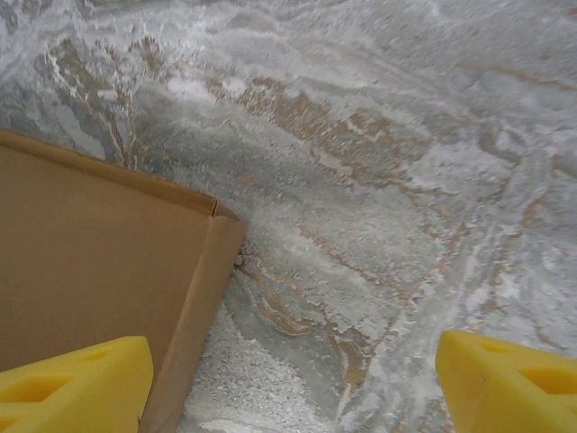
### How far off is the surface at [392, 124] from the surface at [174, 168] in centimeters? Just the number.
14.1

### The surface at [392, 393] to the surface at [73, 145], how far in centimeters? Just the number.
26.0

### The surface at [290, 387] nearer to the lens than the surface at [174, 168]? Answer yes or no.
Yes.

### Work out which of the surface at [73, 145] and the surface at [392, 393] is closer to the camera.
surface at [392, 393]

